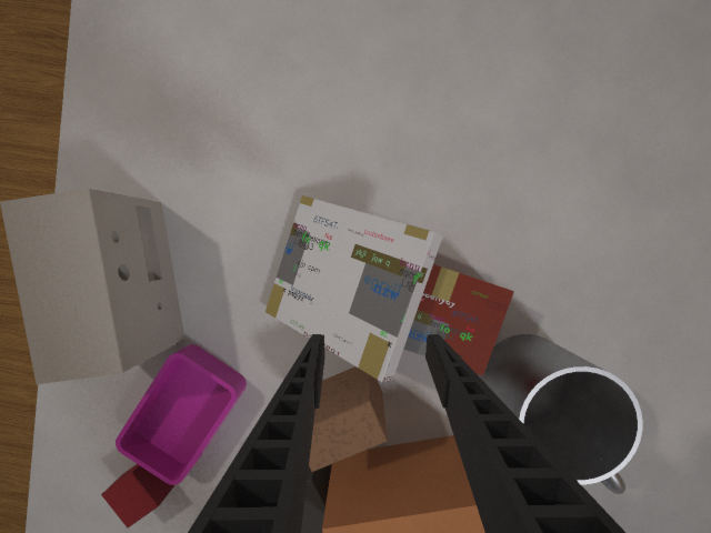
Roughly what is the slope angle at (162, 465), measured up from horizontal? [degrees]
90°

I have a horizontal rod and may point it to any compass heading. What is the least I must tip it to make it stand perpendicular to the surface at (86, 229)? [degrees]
90°

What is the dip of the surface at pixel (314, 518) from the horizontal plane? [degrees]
0°

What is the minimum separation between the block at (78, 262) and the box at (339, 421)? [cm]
11cm

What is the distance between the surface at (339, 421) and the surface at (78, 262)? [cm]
19cm

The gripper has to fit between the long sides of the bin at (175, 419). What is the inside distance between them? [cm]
6cm

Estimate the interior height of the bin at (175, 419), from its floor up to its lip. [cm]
2cm

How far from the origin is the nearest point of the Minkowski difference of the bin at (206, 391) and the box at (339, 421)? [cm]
6cm

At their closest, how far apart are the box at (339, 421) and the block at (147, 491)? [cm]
15cm

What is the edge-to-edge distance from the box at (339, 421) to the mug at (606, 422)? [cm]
8cm

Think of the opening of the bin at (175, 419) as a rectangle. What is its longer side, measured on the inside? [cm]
9cm

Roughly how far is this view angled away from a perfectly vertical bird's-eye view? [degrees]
4°

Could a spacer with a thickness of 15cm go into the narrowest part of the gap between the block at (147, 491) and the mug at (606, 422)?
yes

